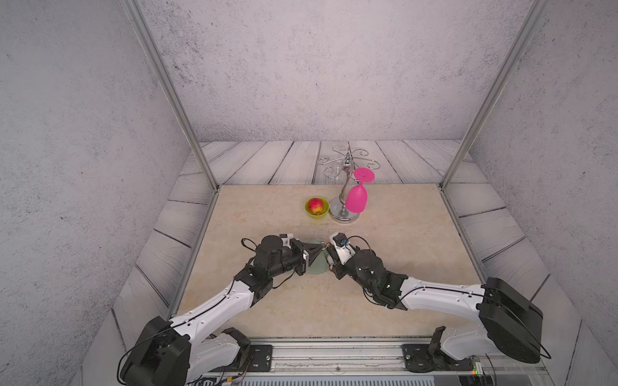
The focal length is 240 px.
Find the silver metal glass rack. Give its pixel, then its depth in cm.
(347, 158), 90.6 cm
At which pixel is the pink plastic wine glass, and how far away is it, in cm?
(357, 197), 91.1 cm
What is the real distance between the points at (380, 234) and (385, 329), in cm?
37.6
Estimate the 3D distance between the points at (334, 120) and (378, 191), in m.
0.43
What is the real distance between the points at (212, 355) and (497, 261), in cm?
100.0
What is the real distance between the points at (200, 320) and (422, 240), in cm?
87.9
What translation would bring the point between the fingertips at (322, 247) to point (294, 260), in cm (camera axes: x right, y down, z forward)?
-8.2, 2.1, -8.1
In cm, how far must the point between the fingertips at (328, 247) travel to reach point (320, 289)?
19.2
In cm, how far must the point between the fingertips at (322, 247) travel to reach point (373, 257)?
20.8
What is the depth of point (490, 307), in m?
0.44
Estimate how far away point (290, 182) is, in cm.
126.1
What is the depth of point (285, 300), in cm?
87.1
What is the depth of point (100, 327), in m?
0.61
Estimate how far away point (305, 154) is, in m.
1.13
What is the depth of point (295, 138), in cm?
107.0
